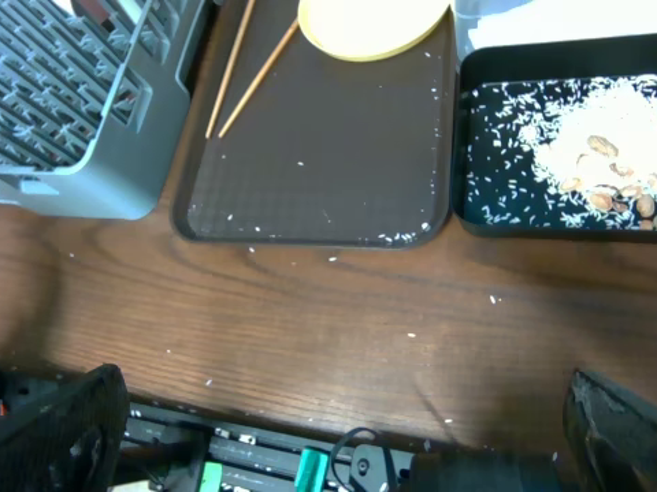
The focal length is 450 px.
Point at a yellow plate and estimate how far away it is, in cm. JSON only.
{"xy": [360, 29], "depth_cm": 51.4}
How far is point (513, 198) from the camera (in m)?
0.394
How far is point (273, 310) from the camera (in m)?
0.423
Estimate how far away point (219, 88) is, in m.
0.551
